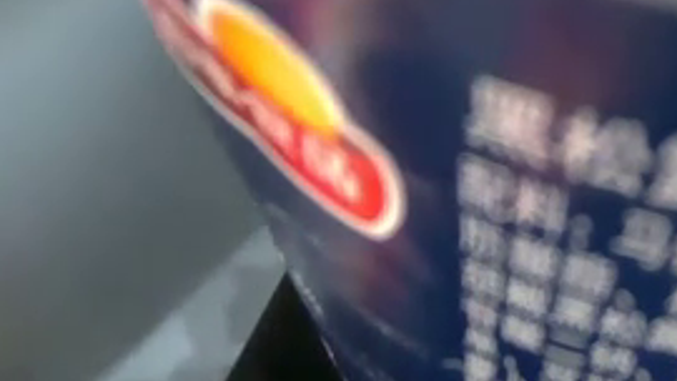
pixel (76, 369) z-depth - 26.5 centimeters
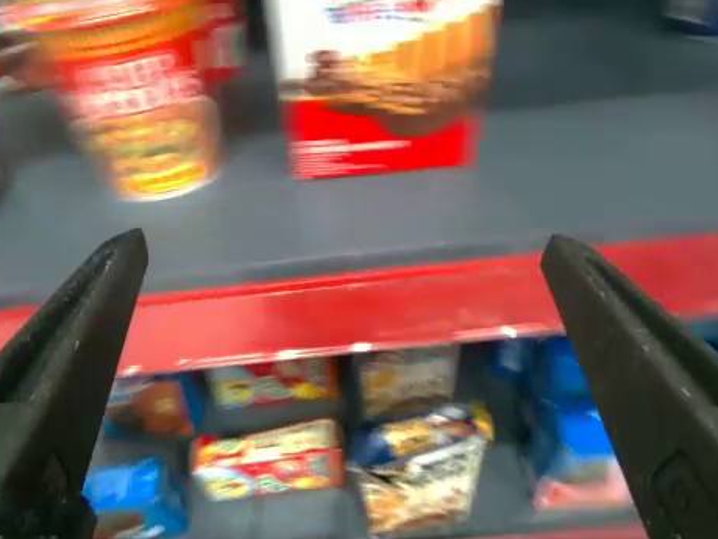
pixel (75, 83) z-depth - 22.5 centimeters
